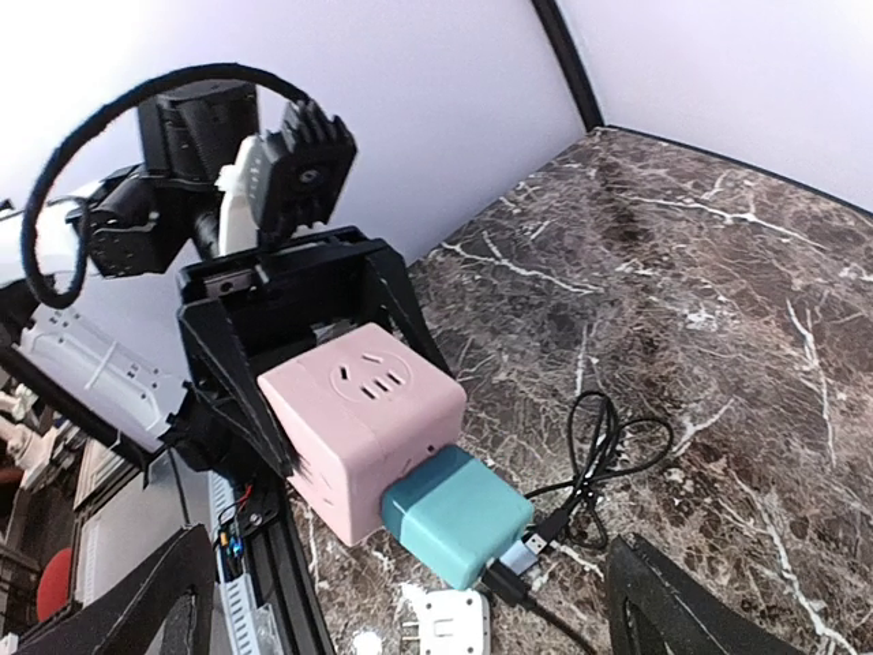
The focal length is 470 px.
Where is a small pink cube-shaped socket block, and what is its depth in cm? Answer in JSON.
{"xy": [362, 405], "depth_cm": 16.5}
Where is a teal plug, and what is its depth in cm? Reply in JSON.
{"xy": [453, 512], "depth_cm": 15.8}
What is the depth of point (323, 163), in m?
0.159
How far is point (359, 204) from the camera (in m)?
0.679
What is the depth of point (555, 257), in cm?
55.6
